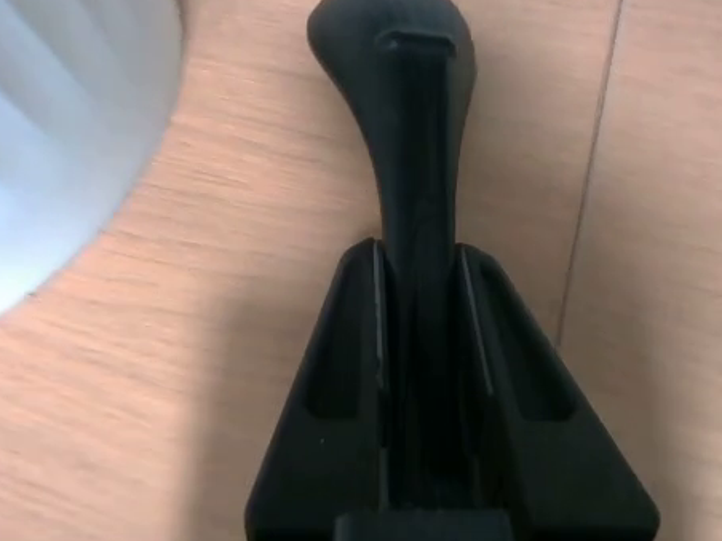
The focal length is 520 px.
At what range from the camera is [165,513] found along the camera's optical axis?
11.8cm

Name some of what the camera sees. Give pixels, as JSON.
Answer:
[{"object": "black rounded utensil handle", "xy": [390, 85]}]

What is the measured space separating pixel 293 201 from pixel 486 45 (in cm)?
7.8

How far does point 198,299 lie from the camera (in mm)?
132

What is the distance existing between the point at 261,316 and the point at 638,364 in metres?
0.09

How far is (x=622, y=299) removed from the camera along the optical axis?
12.9 centimetres

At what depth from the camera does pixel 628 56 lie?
0.524 ft

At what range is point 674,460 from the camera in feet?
0.38

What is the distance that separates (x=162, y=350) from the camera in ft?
0.42

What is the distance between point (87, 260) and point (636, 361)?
139 mm

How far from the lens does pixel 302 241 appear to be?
0.438 feet

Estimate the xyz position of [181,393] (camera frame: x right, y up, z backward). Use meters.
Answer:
(-0.044, -0.030, -0.128)

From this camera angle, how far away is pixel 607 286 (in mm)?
131

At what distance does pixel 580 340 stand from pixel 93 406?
0.392ft

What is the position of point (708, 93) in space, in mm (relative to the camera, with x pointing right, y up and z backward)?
(104, 53, -152)
